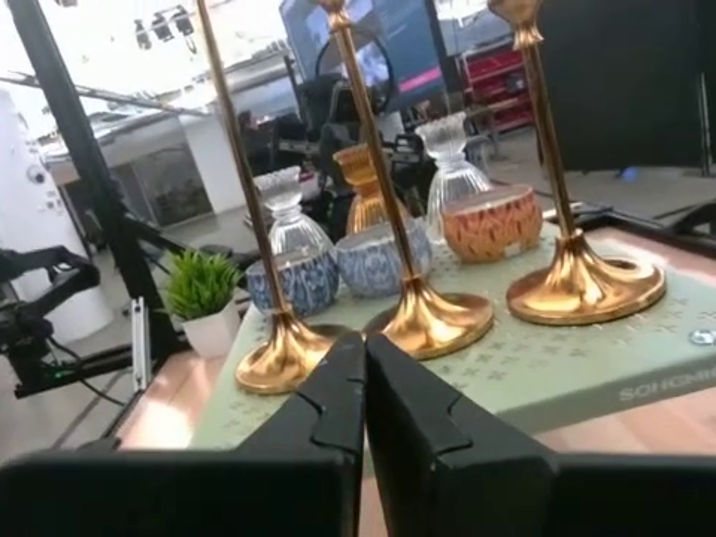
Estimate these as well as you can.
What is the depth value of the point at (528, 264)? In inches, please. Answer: 11.4 in.
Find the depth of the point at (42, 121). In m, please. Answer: 3.569 m.
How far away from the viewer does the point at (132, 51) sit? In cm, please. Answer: 437.5 cm.
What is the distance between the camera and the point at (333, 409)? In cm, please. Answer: 6.8 cm.
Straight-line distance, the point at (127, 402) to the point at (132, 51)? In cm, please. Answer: 470.3 cm.
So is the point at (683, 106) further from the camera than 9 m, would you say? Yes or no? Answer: No.
